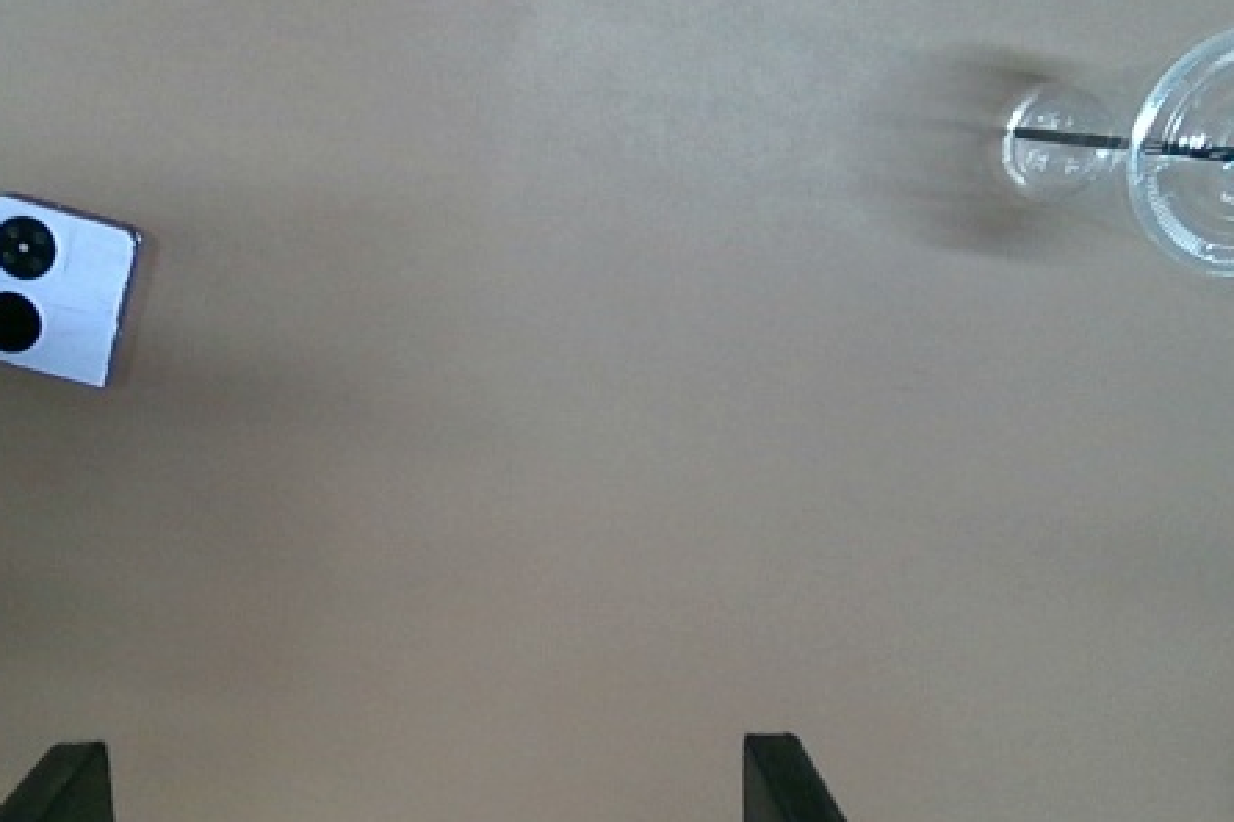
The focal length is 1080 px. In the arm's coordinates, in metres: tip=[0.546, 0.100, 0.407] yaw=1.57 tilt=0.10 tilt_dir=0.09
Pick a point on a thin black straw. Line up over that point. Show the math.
Thin black straw: at (1166, 150)
Going straight down, the gripper lands at: (463, 309)
Offset right in the picture ≈ 0.280 m
Offset up in the picture ≈ 0.082 m
Picture right, in the arm's axes = (cos(yaw), sin(yaw)) = (cos(1.57), sin(1.57)) = (0.001, 1.000)
Picture up, in the arm's axes = (-sin(yaw), cos(yaw)) = (-1.000, 0.001)
Move = offset right × picture right + offset up × picture up = 0.280 × (0.001, 1.000) + 0.082 × (-1.000, 0.001) = (-0.082, 0.280) m
New position = tip + move = (0.546, 0.100) + (-0.082, 0.280) = (0.464, 0.380) m
Distance to move = √((-0.082)² + 0.280²) = 0.292 m
Lined up before moving (within 0.02 m)? 0.292 ≥ 0.02, so no
